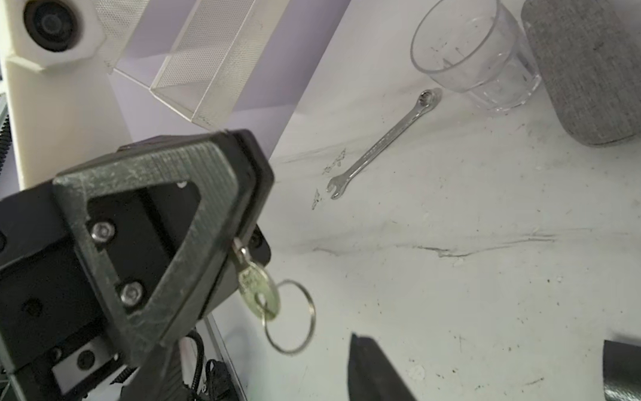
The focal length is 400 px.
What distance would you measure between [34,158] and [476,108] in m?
0.40

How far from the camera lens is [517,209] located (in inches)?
14.33

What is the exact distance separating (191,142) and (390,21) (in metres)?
0.55

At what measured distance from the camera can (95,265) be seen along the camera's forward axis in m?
0.13

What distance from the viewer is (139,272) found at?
0.427 feet

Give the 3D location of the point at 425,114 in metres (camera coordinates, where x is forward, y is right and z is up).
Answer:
(0.471, 0.116, 0.095)

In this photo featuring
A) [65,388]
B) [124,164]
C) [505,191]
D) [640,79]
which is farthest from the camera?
[505,191]

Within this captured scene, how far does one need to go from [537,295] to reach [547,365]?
0.04 meters

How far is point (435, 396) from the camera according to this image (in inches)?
14.43

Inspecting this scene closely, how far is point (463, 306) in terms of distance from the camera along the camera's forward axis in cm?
37.3

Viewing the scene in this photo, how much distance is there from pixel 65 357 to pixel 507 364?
30.1 centimetres

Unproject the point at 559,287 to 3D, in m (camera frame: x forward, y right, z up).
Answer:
(0.328, 0.164, -0.052)

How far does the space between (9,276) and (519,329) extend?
329mm

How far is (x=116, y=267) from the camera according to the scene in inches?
4.96

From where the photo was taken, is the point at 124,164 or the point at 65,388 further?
the point at 65,388

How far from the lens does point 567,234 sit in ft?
1.09

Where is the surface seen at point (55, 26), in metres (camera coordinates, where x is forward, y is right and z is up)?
(0.137, -0.105, 0.064)

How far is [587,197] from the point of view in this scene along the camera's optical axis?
330 mm

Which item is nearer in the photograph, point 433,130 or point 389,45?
point 433,130

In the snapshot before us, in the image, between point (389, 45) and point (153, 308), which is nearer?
point (153, 308)

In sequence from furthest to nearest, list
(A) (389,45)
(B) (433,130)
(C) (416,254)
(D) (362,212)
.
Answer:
(A) (389,45) → (D) (362,212) → (B) (433,130) → (C) (416,254)

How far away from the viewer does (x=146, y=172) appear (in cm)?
10.8

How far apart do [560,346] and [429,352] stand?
0.10m
